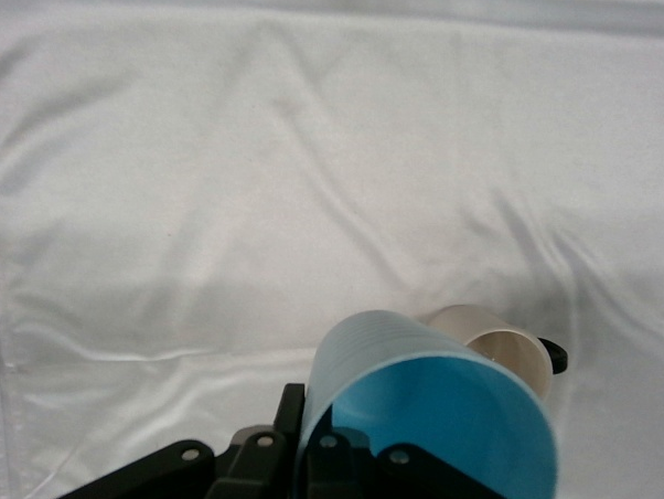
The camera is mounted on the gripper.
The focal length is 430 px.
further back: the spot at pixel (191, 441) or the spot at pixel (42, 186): spot at pixel (42, 186)
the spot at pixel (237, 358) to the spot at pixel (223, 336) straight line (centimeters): 2.6
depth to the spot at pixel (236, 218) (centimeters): 40.3
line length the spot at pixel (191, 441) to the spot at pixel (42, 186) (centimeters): 36.9
